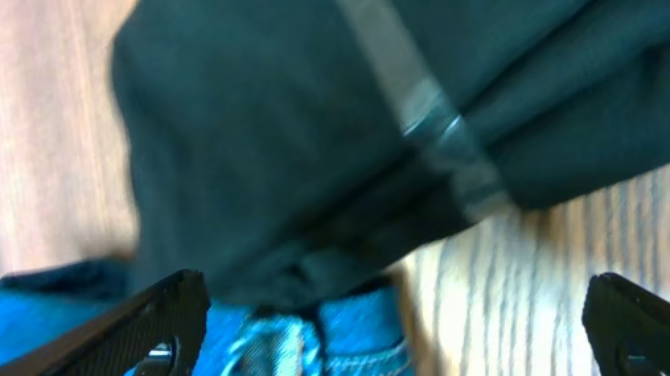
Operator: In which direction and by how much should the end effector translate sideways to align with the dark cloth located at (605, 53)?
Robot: 48 mm to the right
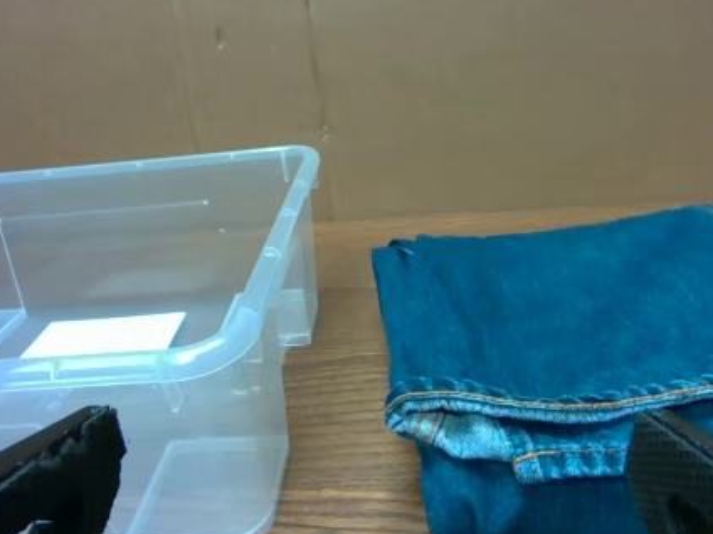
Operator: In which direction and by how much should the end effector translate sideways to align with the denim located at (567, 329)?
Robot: 118 mm to the right
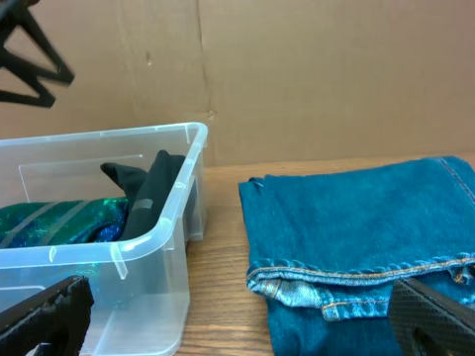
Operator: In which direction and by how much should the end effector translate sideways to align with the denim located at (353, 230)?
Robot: 118 mm to the right
